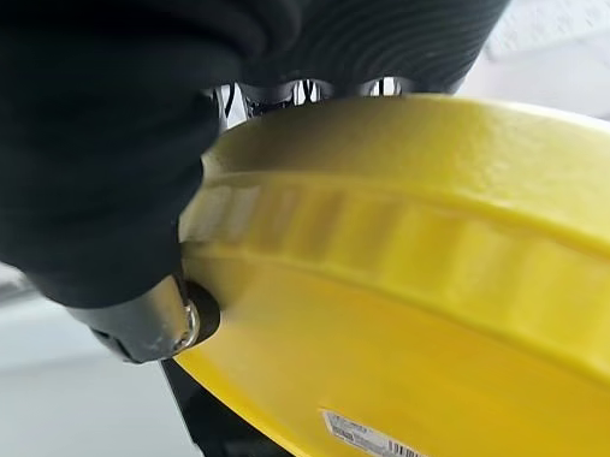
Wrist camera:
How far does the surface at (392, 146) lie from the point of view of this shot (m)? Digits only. 0.069
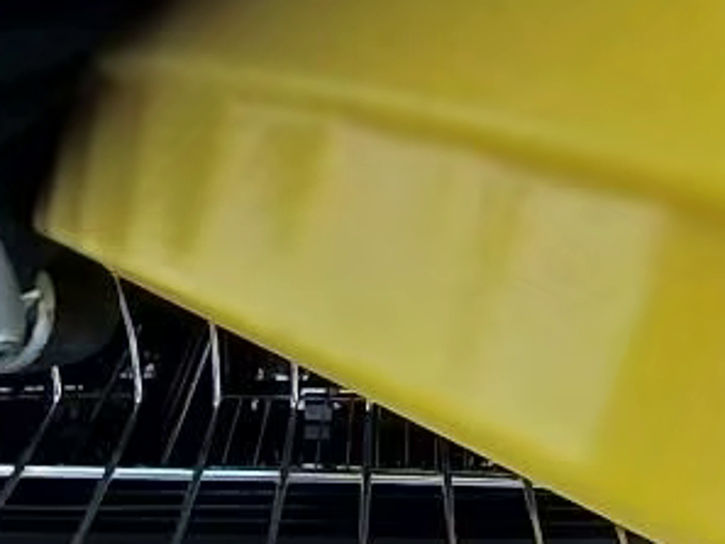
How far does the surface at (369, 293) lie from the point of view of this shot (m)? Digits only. 0.069
